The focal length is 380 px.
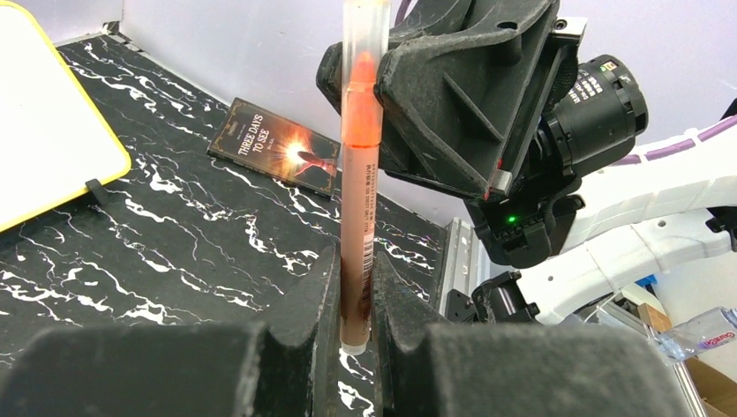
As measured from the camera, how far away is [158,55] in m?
0.728

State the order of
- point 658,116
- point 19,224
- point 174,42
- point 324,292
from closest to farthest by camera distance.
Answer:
1. point 324,292
2. point 19,224
3. point 658,116
4. point 174,42

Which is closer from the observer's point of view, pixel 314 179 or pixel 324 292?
pixel 324 292

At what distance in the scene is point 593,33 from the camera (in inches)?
20.85

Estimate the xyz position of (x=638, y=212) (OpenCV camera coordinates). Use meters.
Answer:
(0.218, 0.004, 0.308)

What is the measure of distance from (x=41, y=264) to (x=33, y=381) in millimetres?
455

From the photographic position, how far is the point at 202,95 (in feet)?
2.202

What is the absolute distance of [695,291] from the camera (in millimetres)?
2341

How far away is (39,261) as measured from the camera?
371 mm

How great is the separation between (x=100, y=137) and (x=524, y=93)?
471 millimetres

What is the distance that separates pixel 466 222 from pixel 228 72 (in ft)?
1.777

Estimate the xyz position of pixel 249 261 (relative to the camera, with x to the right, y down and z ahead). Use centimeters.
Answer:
(-15.3, 6.8, 48.5)

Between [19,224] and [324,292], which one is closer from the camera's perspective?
[324,292]

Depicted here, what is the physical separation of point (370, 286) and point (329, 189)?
52.6cm

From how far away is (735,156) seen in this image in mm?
300

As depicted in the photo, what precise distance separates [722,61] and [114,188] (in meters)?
0.807

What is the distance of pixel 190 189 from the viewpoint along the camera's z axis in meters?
0.519

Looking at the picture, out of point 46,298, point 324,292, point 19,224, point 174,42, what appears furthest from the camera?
point 174,42

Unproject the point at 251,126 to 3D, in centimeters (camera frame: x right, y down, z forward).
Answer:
(-20.1, -14.1, 65.5)

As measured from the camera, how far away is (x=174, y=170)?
0.529 metres

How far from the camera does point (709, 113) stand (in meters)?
0.548

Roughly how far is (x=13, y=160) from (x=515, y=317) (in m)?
0.556

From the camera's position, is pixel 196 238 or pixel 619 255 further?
pixel 196 238
